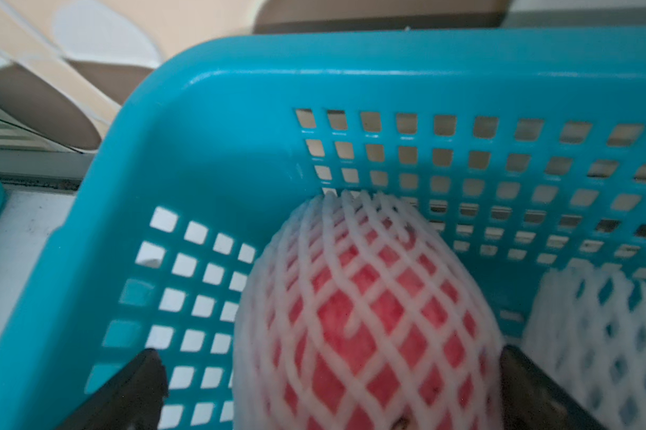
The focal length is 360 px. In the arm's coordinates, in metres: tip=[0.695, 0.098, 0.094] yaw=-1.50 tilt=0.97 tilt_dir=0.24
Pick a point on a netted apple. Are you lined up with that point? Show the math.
Netted apple: at (355, 323)
Where the gripper would land if lowered vertically: (324, 370)
Gap right in the picture ≈ 0.010 m
Gap up in the picture ≈ 0.010 m
Picture right, in the arm's axes = (cos(yaw), sin(yaw)) = (cos(-1.50), sin(-1.50)) = (0.071, -0.997)
Picture up, in the arm's axes = (-sin(yaw), cos(yaw)) = (0.997, 0.071)
Move = gap right × picture right + gap up × picture up = 0.010 × (0.071, -0.997) + 0.010 × (0.997, 0.071) = (0.011, -0.009) m
New position = tip + move = (0.695, 0.098) + (0.011, -0.009) = (0.706, 0.089) m
Length of the move = √(0.011² + (-0.009)²) = 0.014 m
Lined up (within 0.02 m)? 0.014 < 0.02, so yes
